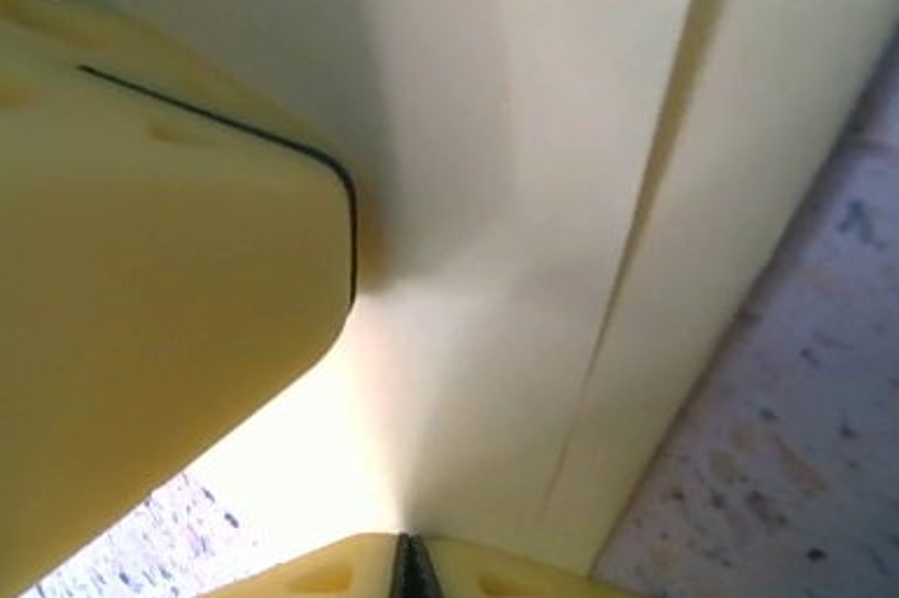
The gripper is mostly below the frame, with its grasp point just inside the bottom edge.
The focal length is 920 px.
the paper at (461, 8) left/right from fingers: 0.3 cm right
